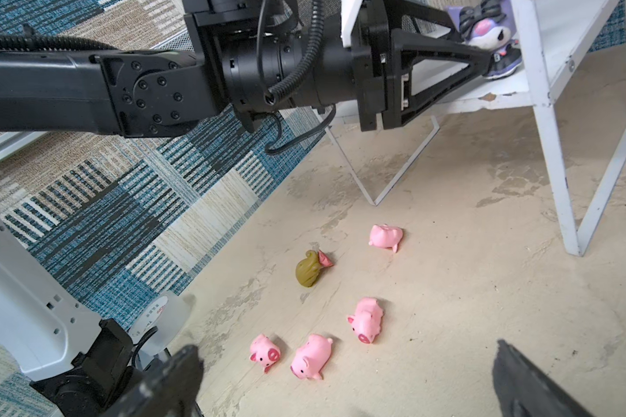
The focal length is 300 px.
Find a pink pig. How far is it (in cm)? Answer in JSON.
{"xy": [313, 355], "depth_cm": 32.1}
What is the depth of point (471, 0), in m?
0.576
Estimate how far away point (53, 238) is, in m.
0.589
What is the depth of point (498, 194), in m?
0.376
